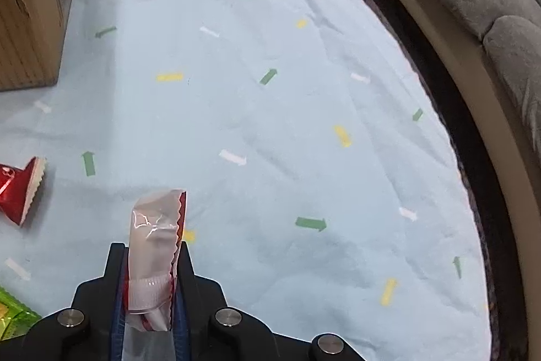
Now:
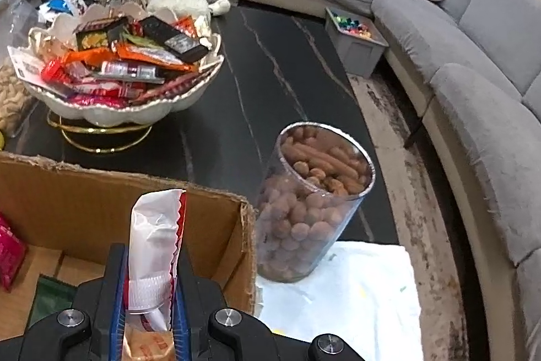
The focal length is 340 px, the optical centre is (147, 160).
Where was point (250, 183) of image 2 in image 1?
out of view
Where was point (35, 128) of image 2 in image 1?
out of view
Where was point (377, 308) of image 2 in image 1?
out of view
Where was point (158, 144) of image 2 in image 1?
out of view
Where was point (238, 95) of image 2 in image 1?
out of view
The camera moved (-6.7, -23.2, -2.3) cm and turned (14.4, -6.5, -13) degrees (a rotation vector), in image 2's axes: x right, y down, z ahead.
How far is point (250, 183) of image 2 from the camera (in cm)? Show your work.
In image 1: out of view, so can't triangulate
Depth by eye ~ 42.6 cm
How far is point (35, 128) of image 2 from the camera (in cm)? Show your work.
In image 1: out of view, so can't triangulate
Depth by eye ~ 49.5 cm
